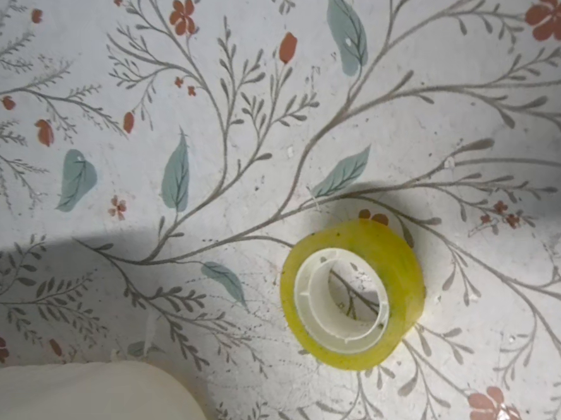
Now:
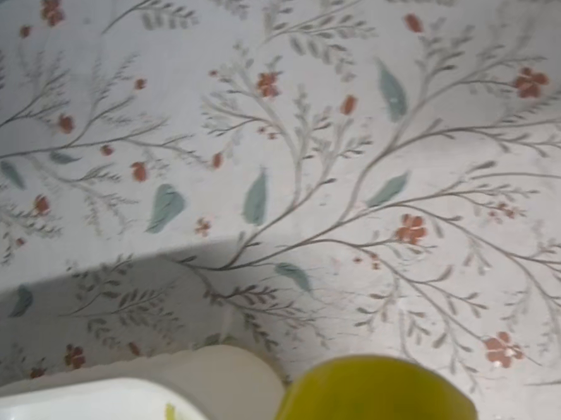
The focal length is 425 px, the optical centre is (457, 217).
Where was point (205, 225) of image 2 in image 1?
[120, 206]
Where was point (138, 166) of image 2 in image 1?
[43, 125]
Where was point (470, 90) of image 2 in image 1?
[459, 27]
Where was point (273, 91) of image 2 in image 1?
[190, 26]
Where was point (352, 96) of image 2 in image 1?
[292, 35]
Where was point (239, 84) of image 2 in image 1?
[150, 17]
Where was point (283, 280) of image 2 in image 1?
[212, 284]
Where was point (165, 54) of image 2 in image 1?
out of view
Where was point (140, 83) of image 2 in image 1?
[37, 15]
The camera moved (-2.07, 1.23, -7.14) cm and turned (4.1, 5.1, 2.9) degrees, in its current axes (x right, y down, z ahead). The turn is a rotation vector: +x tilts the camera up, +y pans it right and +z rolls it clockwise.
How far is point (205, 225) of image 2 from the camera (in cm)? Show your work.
In image 1: (120, 206)
Lens distortion: small
Without the rotation = (120, 206) rotated by (-4.1, -5.1, -2.9) degrees = (53, 256)
Parallax in x = 53 − 205 = -152 px
Pixels from centre = 53 − 457 = -404 px
Depth = (focal length × move right − pixels from centre × move ahead) ÷ parallax = (425 × (-2.07) − (-404) × (-7.14)) ÷ (-152) = (-879.75 − 2884.56) ÷ (-152) = -3764.31 ÷ (-152) = 24.8 cm
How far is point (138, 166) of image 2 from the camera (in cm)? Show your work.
In image 1: (43, 125)
Lens distortion: small, but non-square pixels can throw off triangulation
Depth ≈ 25.1 cm
